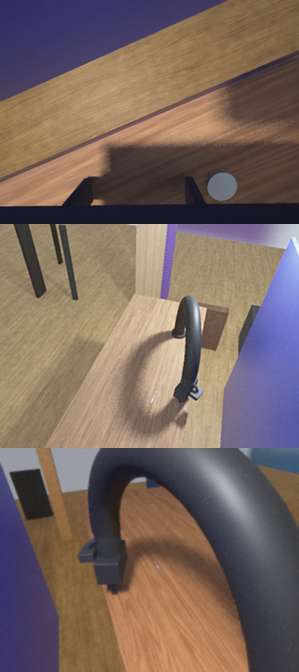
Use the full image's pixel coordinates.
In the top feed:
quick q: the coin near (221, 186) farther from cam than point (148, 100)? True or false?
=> false
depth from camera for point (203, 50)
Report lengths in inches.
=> It's about 36.3in away.
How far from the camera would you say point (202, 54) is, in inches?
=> I'd estimate 36.3in.
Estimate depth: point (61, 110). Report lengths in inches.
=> Roughly 37.4in.
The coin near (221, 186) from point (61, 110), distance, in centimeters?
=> Roughly 103.1cm.
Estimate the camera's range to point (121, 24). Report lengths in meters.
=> About 0.662m from the camera.
